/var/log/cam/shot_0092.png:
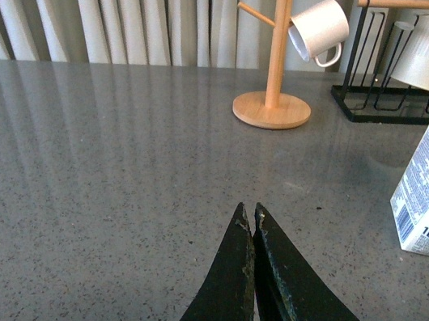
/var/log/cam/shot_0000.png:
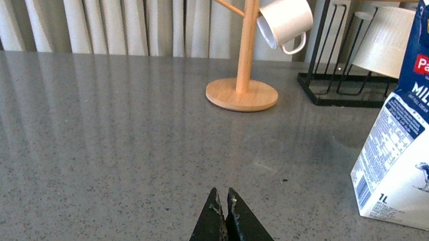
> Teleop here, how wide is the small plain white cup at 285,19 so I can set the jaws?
3.4 in
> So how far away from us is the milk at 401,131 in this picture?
10.7 in
